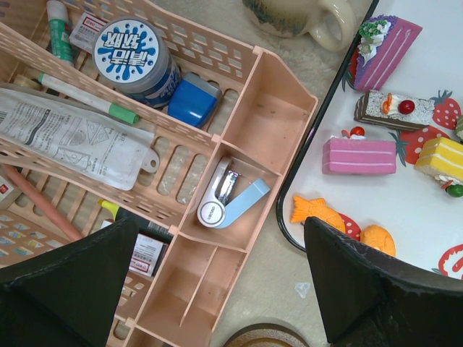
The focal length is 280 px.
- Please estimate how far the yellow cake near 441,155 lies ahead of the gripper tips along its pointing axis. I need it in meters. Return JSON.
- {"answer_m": 0.116}
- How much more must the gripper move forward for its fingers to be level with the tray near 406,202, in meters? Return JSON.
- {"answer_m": 0.098}
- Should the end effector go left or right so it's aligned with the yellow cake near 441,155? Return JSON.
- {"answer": "right"}
